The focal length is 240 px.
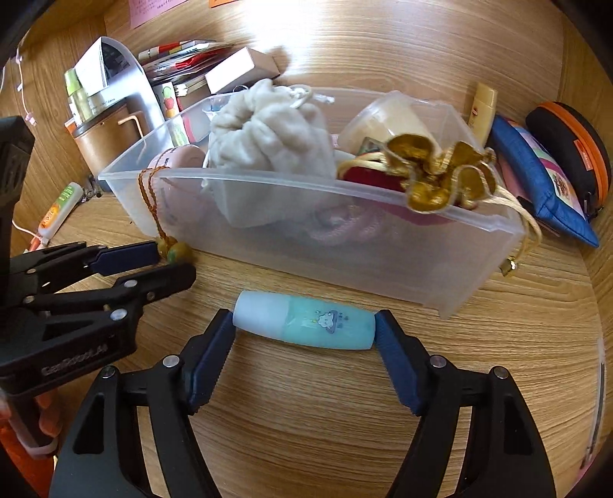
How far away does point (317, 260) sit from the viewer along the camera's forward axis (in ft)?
0.403

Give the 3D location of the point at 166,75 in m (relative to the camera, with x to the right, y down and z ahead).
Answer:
(-0.168, -0.221, 0.191)

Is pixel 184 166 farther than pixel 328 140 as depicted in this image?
Yes

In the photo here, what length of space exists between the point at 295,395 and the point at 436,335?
84 millimetres

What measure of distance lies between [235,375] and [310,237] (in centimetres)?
8.2

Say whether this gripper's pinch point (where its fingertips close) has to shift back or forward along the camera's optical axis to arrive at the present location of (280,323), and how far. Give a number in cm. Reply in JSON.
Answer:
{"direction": "back", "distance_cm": 2.1}

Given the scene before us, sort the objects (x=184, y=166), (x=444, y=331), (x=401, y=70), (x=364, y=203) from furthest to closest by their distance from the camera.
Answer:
(x=401, y=70), (x=184, y=166), (x=444, y=331), (x=364, y=203)

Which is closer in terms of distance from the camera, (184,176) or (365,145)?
(184,176)

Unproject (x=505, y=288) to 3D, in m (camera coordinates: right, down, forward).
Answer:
(0.147, 0.025, 0.124)

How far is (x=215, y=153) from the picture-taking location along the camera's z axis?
0.095m

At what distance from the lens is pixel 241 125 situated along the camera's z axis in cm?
9.0

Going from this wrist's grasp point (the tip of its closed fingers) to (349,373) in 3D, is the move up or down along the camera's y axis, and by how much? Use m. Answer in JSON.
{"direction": "down", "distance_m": 0.024}

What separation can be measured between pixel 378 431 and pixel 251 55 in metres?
0.350

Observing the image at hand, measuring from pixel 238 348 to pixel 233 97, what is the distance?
0.418 feet

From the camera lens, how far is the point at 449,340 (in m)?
0.110

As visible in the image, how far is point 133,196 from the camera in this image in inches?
5.07

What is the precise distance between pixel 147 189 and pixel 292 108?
9.5cm

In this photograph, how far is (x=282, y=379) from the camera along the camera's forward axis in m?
0.109

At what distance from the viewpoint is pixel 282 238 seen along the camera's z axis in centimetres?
11.6

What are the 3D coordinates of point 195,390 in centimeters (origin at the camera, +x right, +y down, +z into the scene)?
(-3.5, 4.5, 6.3)

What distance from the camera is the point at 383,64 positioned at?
0.220 meters

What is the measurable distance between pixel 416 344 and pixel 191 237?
0.484 ft

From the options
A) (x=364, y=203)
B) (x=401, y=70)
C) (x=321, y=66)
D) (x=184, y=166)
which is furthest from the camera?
(x=321, y=66)

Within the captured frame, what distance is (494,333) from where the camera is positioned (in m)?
0.107

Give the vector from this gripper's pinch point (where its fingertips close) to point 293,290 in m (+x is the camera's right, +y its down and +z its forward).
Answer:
(-0.007, -0.015, 0.012)

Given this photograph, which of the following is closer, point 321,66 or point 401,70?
point 401,70

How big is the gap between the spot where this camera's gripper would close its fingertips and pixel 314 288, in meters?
0.021
